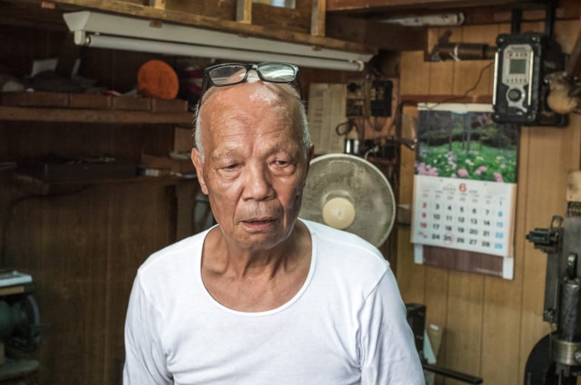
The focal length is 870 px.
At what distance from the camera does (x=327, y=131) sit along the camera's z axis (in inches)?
207

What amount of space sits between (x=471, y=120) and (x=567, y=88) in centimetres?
71

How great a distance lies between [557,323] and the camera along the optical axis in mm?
3474

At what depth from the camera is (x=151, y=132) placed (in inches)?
194

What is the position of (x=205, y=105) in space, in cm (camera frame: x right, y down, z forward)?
(-17, -17, 173)

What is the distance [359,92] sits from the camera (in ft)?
16.7

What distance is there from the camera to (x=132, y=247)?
4999mm

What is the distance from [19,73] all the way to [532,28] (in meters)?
2.61

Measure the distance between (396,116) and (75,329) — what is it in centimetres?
215

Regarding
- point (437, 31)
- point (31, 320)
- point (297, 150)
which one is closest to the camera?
point (297, 150)

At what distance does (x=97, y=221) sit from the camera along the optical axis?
4791mm

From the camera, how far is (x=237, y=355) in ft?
5.29

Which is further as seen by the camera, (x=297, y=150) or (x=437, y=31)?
(x=437, y=31)

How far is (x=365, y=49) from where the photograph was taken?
4.57 m

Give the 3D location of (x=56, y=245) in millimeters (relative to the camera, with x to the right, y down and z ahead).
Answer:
(-1242, 279, 4614)

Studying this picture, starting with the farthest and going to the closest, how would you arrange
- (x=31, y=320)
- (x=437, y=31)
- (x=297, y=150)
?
1. (x=437, y=31)
2. (x=31, y=320)
3. (x=297, y=150)

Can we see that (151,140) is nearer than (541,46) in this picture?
No

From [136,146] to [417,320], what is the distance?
183 centimetres

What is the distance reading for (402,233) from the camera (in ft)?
16.5

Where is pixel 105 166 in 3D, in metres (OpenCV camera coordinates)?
(-0.92, -0.13, 4.30)

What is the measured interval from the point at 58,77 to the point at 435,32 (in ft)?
6.81

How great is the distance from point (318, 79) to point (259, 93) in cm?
367
